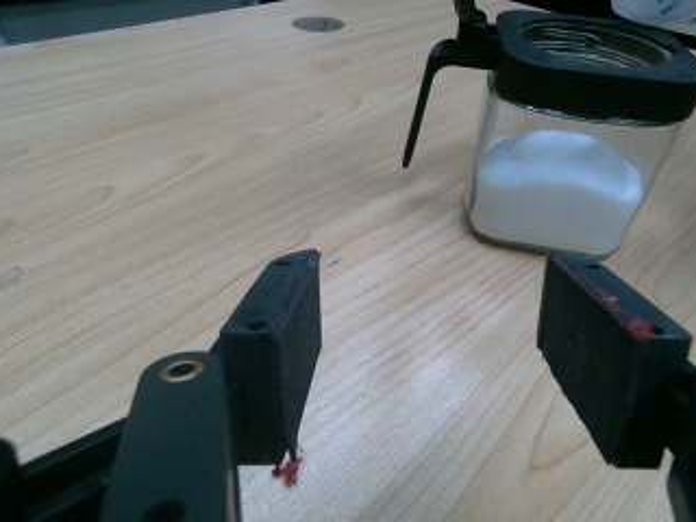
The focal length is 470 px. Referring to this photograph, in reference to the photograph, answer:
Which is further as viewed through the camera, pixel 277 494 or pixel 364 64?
pixel 364 64

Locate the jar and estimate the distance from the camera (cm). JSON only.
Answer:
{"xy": [564, 172], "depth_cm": 17.9}

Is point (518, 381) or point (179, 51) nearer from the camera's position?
point (518, 381)

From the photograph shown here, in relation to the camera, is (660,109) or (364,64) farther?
(364,64)

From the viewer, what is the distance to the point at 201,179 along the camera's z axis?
9.72 inches

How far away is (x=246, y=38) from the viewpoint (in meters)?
0.412

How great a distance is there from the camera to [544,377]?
158 mm

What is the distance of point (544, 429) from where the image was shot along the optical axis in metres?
0.144

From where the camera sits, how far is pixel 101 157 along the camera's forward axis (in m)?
0.262

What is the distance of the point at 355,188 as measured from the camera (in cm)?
24.4

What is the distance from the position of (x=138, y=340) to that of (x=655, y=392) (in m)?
0.159

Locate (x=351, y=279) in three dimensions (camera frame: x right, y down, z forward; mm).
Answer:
(2, 8, 194)

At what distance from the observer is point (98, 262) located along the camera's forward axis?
0.657 feet

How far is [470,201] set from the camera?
0.209 meters

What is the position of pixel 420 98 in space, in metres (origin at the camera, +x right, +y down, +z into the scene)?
(0.031, -0.068, 0.198)

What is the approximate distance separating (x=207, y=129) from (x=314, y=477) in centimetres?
22.0

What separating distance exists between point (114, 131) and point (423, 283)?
0.207 meters

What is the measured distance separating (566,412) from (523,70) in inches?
4.54
